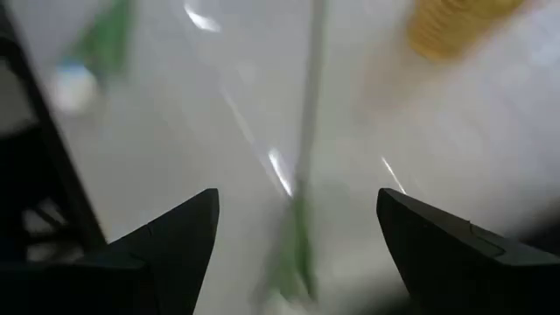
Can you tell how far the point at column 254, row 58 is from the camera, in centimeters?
27.3 cm
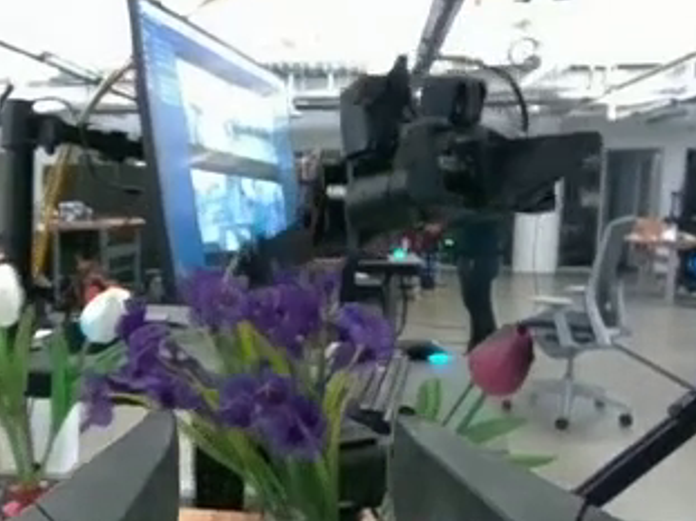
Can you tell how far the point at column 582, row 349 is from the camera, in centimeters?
404.1 cm
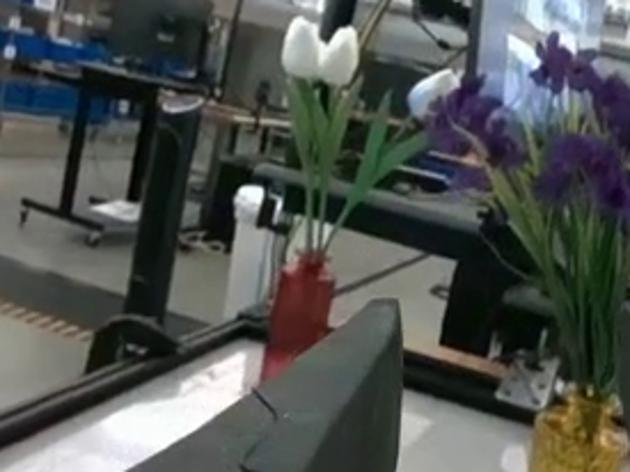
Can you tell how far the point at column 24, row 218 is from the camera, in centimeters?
456.1 cm
